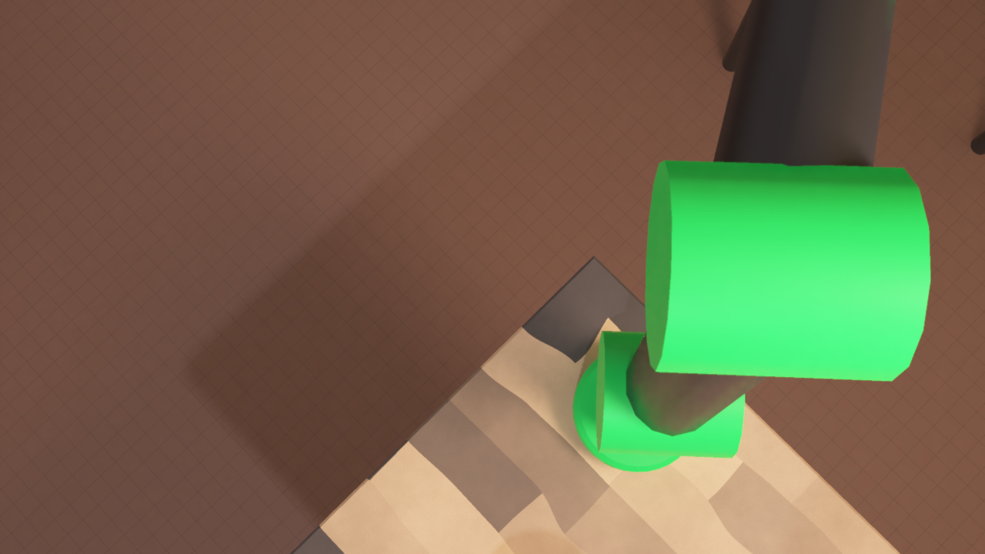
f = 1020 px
Query: what is distance of pixel x=333, y=384 to the camera
(in m)
Result: 1.46
Query: what is distance of pixel x=589, y=384 to the camera
(in m)
Result: 0.73
Query: what is distance of pixel x=125, y=112 to the camera
(in m)
Result: 1.55
Query: what is distance of pixel x=582, y=402 to the camera
(in m)
Result: 0.73
Query: what is distance of pixel x=813, y=21 to the camera
(in m)
Result: 0.35
Query: what is distance of pixel x=919, y=175 to the camera
(in m)
Result: 1.49
Query: Estimate the distance from the camera to pixel x=31, y=344. (in m)
Result: 1.49
